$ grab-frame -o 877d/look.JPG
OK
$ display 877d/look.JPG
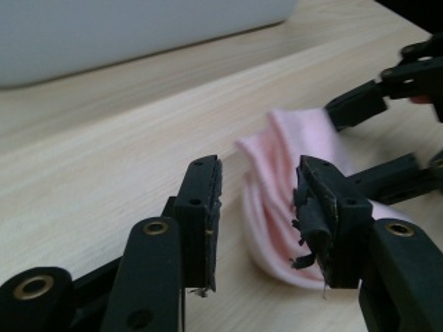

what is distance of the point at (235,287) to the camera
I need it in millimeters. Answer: 137 mm
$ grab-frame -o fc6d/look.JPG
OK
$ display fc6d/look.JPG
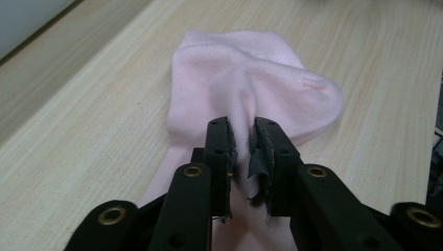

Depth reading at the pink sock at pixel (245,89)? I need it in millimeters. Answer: 104 mm
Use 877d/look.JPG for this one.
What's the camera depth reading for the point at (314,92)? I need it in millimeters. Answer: 250 mm
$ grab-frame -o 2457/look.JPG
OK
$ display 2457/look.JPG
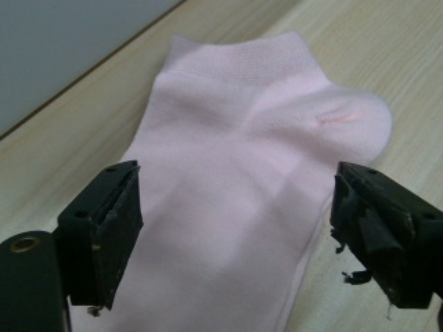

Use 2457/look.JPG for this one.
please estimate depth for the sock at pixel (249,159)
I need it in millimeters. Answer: 134 mm
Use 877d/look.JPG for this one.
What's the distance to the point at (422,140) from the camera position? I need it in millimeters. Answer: 241 mm
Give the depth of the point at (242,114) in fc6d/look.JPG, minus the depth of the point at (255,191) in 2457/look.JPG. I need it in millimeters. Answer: -29 mm
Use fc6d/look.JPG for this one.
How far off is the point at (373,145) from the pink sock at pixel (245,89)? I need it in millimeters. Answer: 88 mm
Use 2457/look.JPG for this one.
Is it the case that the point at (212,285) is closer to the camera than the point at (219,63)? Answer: Yes
